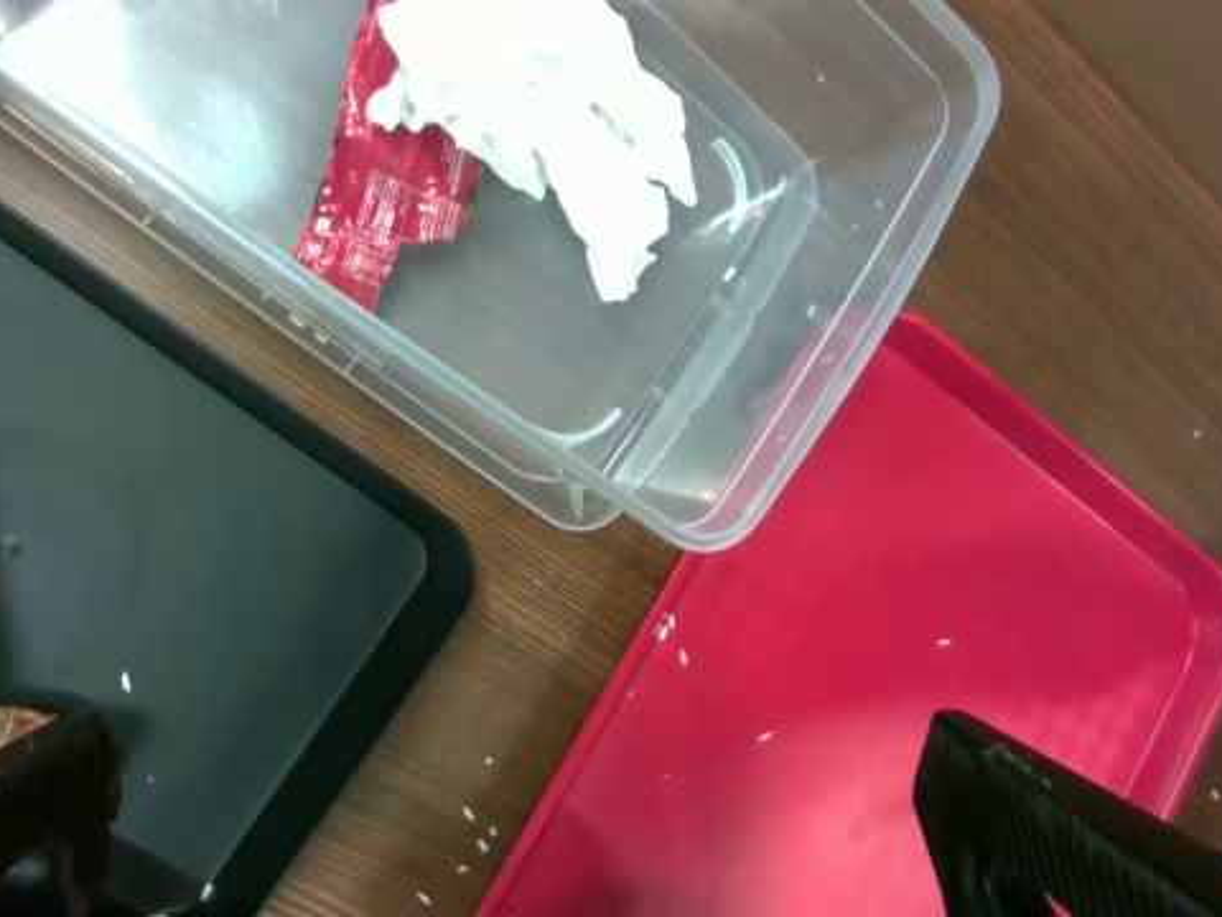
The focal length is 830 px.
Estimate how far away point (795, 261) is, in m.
0.324
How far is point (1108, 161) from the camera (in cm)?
40.5
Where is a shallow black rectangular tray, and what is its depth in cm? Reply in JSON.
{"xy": [197, 561], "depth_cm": 29.3}
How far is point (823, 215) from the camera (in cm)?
32.2
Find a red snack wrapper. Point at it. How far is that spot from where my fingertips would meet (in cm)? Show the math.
Where the fingertips would meet: at (516, 754), depth ≈ 9.5 cm
Red snack wrapper: at (400, 177), depth ≈ 28.7 cm
Forward = object depth - fingertip depth = 28.7 - 9.5 = 19.2 cm
Right of the fingertips ≈ -4.2 cm
Down from the fingertips ≈ -13.2 cm
Straight-line distance = √(forward² + right² + down²) = √(19.2² + (-4.2)² + (-13.2)²) = 23.7 cm
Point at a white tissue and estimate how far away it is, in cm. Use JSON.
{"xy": [518, 67], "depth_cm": 27.9}
